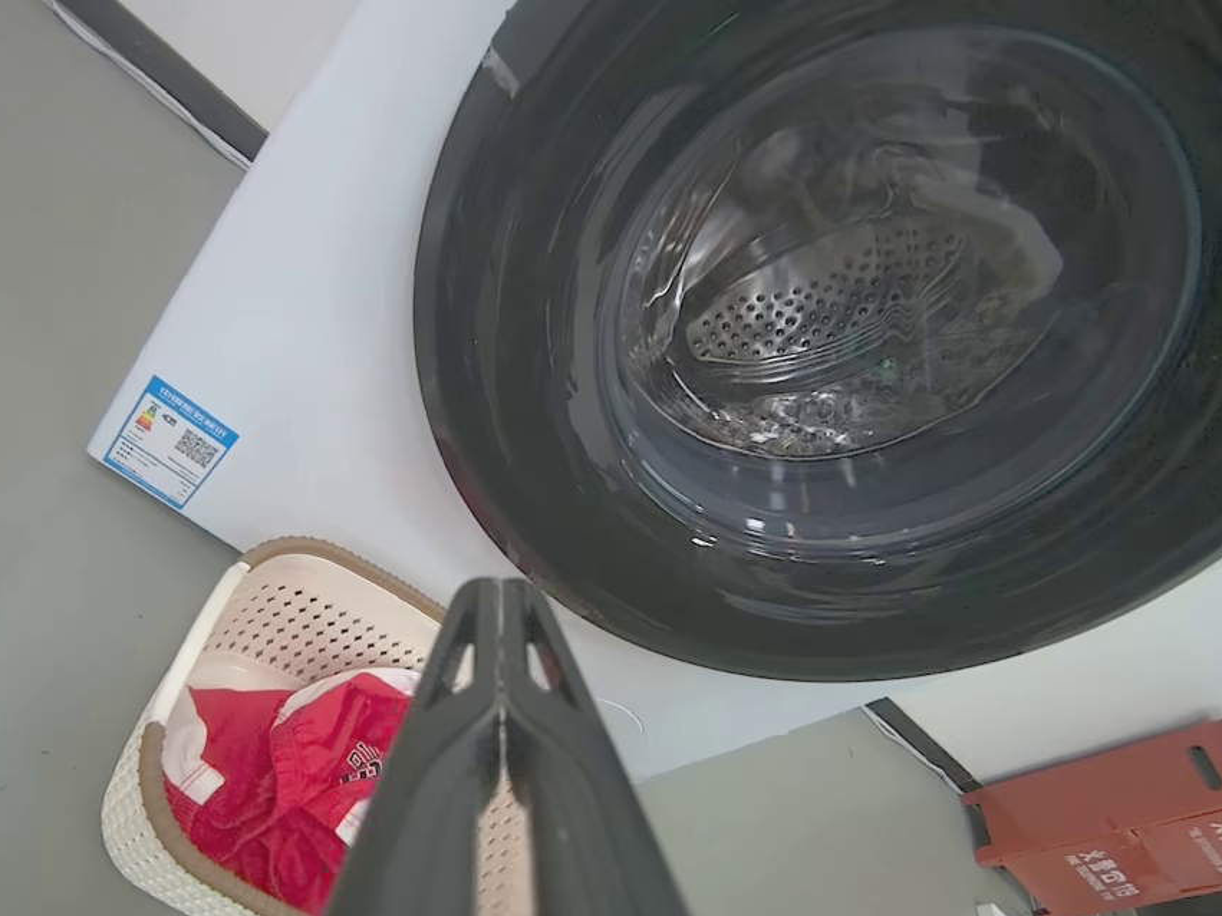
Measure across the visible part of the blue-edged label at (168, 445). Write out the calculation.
Actual size ≈ 7.1 cm
Endpoints: (128, 417), (209, 474)
Size in the image = √((209 − 128)² + (474 − 417)²) = 99 px
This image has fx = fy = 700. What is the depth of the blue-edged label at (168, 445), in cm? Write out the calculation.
Distance = focal length × actual size / size in the image = 700 × 7.1 / 99 = 50.2 cm
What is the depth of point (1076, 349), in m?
0.38
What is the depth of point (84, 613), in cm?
49.6
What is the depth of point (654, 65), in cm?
30.4
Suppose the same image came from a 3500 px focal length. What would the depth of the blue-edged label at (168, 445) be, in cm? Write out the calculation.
Distance = focal length × actual size / size in the image = 3500 × 7.1 / 99 = 251.0 cm
